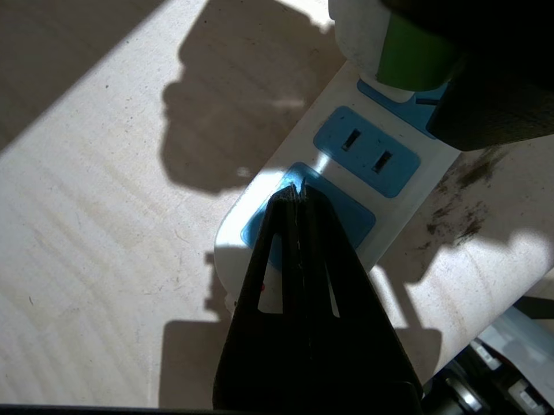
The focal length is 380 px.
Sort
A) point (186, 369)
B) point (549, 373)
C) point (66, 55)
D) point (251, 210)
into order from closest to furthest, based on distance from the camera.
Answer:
point (251, 210) < point (186, 369) < point (66, 55) < point (549, 373)

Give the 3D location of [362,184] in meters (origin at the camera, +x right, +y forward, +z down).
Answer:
(0.029, 0.132, -0.008)

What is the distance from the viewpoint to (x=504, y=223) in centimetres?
15.1

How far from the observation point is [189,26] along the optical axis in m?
0.175

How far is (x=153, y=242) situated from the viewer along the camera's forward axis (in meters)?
0.168

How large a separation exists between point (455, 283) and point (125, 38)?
0.183 metres

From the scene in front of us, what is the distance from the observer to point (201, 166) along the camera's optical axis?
0.169m

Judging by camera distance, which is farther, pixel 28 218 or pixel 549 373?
pixel 549 373

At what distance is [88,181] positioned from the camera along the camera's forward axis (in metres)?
0.173

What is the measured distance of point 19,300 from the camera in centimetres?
16.8

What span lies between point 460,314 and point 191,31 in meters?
0.170

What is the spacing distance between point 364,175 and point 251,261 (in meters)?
0.055

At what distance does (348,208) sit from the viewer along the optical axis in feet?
0.425

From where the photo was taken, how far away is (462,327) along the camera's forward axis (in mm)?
151

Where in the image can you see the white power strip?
(307,158)

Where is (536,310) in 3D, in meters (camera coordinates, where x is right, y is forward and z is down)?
(0.385, 0.572, 0.154)

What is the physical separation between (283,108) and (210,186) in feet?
0.153
